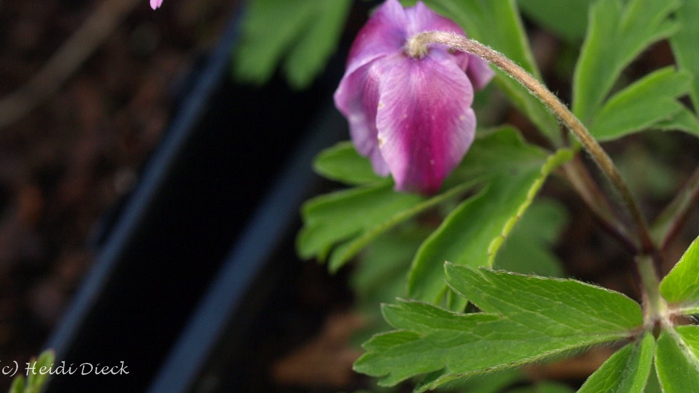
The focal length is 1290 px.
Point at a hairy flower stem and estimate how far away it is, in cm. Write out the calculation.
Pixel: (552, 106)
Endpoints: (425, 31), (654, 248)
Size in the image = √((654 - 425)² + (248 - 31)²) = 315 px
Physical size ≈ 3.7 cm
Depth = focal length × physical size / size in the image = 1290 × 3.7 / 315 = 15.2 cm
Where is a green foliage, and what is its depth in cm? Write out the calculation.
Pixel: (393, 207)
Endpoints: (301, 229), (546, 154)
Size in the image = √((546 - 301)² + (229 - 154)²) = 256 px
Physical size ≈ 3.4 cm
Depth = focal length × physical size / size in the image = 1290 × 3.4 / 256 = 17.1 cm
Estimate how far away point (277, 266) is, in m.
0.244
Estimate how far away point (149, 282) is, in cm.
23.8
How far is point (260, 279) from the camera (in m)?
0.239
